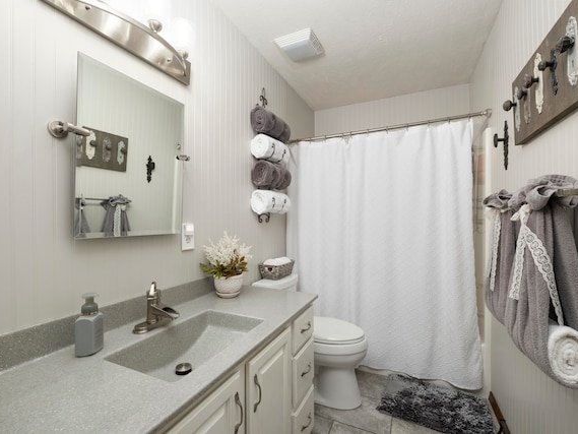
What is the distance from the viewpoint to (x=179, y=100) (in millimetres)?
1346

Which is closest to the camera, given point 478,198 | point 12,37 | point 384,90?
point 12,37

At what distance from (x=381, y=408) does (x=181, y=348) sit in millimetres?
1371

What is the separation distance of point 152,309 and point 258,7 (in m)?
1.72

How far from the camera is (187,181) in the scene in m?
1.38

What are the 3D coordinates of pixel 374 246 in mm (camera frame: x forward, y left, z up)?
(2091, -659, -228)

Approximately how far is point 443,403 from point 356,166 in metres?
1.71

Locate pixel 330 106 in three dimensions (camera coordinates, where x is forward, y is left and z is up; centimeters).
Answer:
(295, -45, 120)

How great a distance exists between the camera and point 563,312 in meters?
0.79

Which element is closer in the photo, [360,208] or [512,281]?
[512,281]

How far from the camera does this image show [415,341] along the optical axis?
1969 mm

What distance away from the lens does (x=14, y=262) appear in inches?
30.8

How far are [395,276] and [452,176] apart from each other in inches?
32.1

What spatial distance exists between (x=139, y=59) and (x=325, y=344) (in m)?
1.78

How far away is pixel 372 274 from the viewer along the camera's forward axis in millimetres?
2091

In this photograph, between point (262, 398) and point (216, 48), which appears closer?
point (262, 398)

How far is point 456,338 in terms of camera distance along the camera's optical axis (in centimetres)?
185

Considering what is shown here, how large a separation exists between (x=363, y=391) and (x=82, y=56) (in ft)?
7.76

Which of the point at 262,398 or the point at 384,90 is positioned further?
the point at 384,90

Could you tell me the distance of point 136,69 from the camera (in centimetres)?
116

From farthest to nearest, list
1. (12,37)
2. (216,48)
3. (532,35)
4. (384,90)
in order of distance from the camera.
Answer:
(384,90) → (216,48) → (532,35) → (12,37)

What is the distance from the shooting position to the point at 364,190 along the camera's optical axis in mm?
2153

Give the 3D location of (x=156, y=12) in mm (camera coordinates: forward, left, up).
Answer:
(1158, 564, 873)
